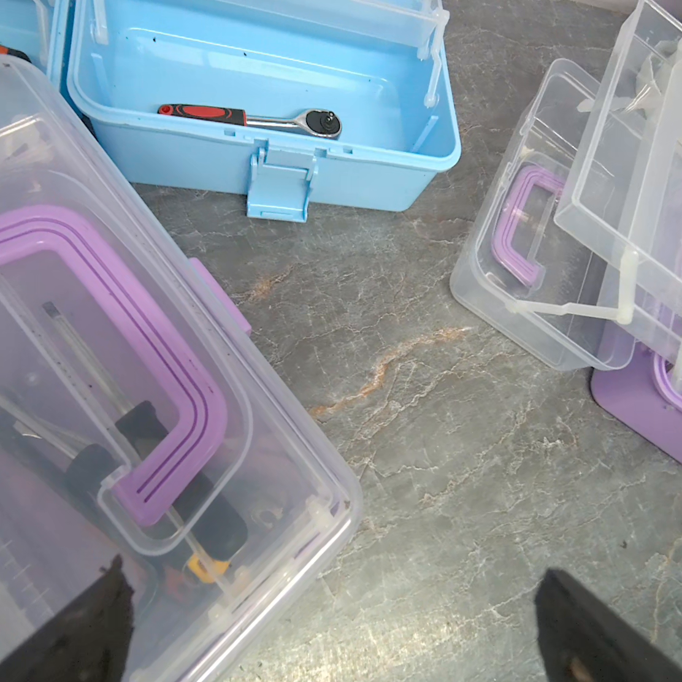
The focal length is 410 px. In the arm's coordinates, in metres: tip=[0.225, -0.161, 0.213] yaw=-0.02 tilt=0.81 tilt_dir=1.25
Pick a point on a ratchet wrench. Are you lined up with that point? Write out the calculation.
Ratchet wrench: pixel (318, 124)
Spot straight below the gripper: (262, 552)
Offset right in the image ~ 0.051 m
Offset up in the image ~ 0.309 m
Image right, in the arm's axes = (cos(yaw), sin(yaw)) = (cos(-0.02), sin(-0.02)) = (1.000, -0.020)
Image up, in the arm's axes = (-sin(yaw), cos(yaw)) = (0.020, 1.000)
Move = offset right * image right + offset up * image up = 0.051 * (1.000, -0.020) + 0.309 * (0.020, 1.000) = (0.057, 0.308) m
Goal = tip + move = (0.225, -0.161) + (0.057, 0.308) = (0.282, 0.147) m
Length of the move = sqrt(0.057**2 + 0.308**2) = 0.313 m
Lined up (within 0.02 m)? 0.313 >= 0.02, so no
